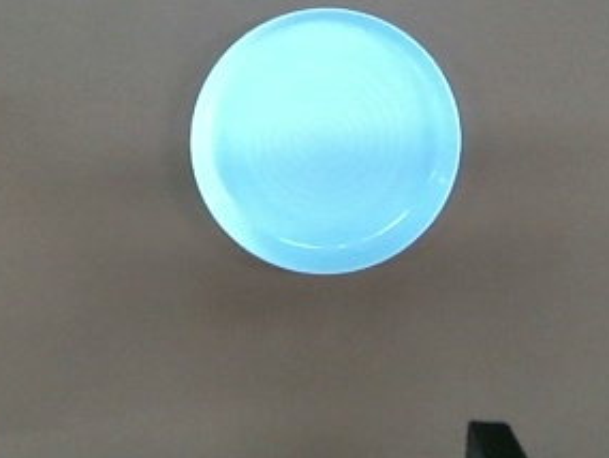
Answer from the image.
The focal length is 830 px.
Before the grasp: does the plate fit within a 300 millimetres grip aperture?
Yes
